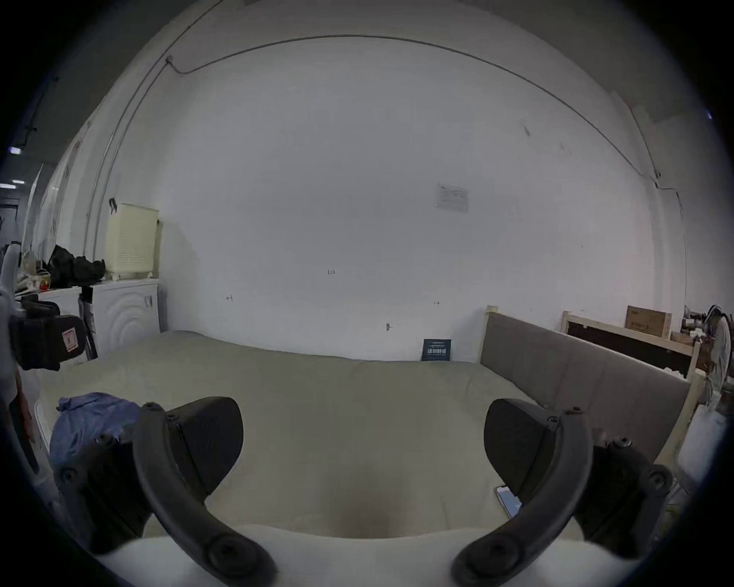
1. Using depth, how far is the spot at pixel <449, 387> from the spot at pixel <278, 309>, in mm? A rough figure will do.
987
2. Distance from the spot at pixel <508, 369> to the spot at pixel <374, 104>, in mm? A rough figure will do.
1749
3. Camera-to-spot at pixel <444, 222> range, in mm? A rough figure will do.
1183
4. the depth at the spot at pixel <508, 369>, in mm? A rough figure will do.
857
5. Quick sanity check: the spot at pixel <374, 104> more than 500mm out from the camera?
yes
